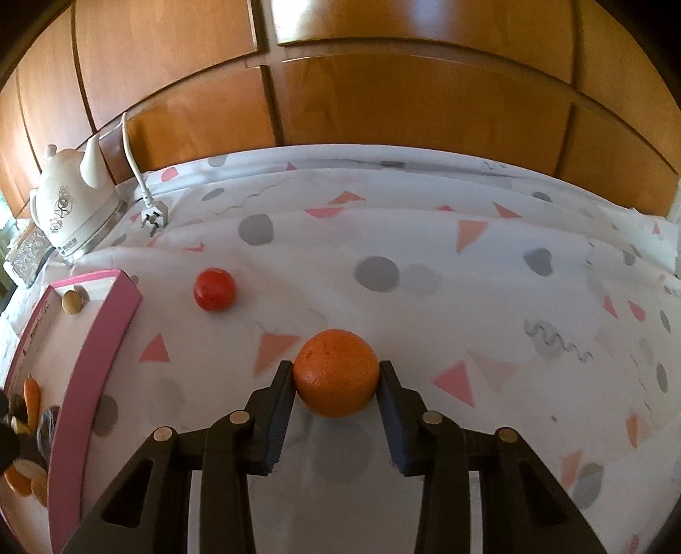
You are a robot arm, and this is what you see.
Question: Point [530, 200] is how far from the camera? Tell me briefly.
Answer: Estimated at 8.4 in.

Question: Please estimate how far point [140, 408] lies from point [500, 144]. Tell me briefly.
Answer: Around 16.9 in.

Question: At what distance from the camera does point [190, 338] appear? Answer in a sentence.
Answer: The camera is 5.8 in from point [190, 338].

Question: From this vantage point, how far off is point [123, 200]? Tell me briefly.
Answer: Somewhere near 12.5 in.

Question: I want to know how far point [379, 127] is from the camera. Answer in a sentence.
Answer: It's about 10.3 in away.

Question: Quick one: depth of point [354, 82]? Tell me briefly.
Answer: Roughly 8.7 in.

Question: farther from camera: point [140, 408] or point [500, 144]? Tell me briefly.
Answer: Point [500, 144].

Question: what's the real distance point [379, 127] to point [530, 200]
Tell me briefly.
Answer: 7.6 in or so.

